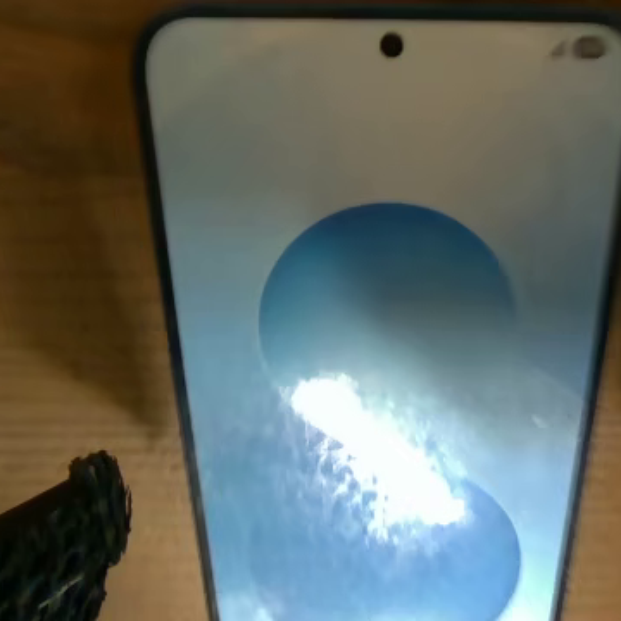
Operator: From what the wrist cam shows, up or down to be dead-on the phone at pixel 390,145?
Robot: Direction: up.
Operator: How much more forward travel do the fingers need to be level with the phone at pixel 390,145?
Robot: About 0.9 inches.
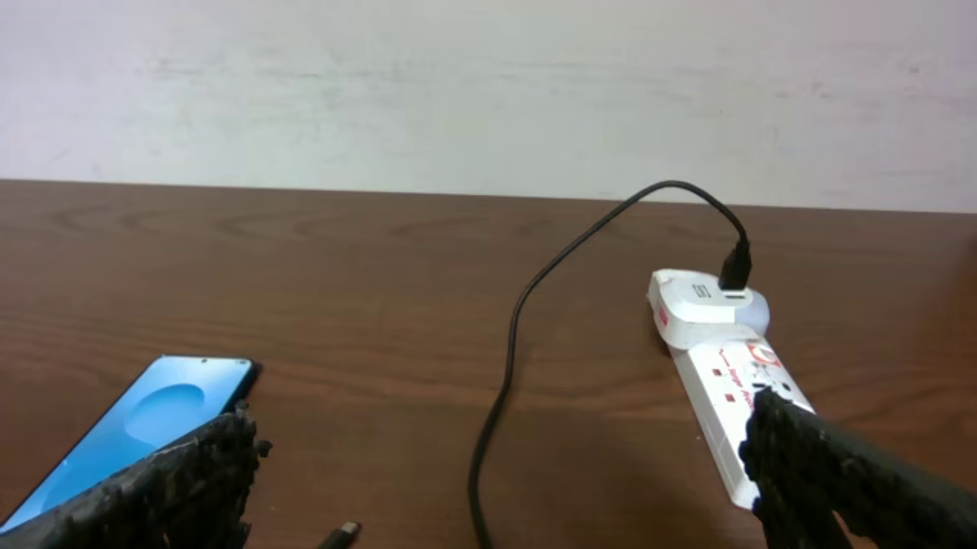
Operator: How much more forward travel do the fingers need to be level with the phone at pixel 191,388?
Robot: About 7.3 inches.
